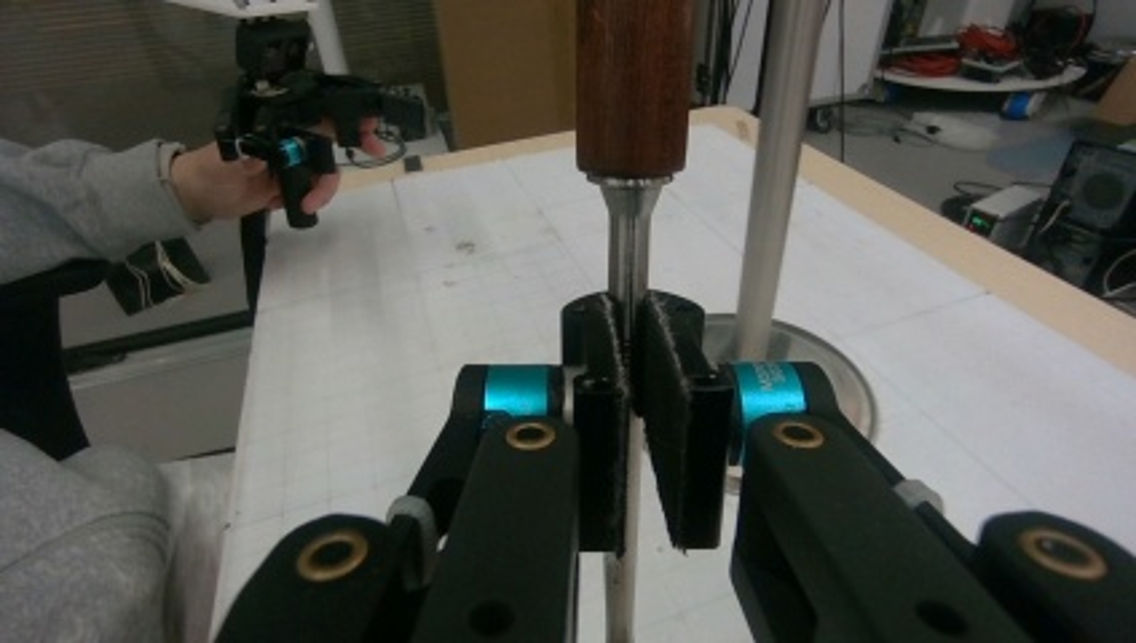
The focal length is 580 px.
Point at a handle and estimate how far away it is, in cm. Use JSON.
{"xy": [636, 33], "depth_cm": 8.5}
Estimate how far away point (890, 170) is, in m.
2.048
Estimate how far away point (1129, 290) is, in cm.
137.7
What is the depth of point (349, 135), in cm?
44.7
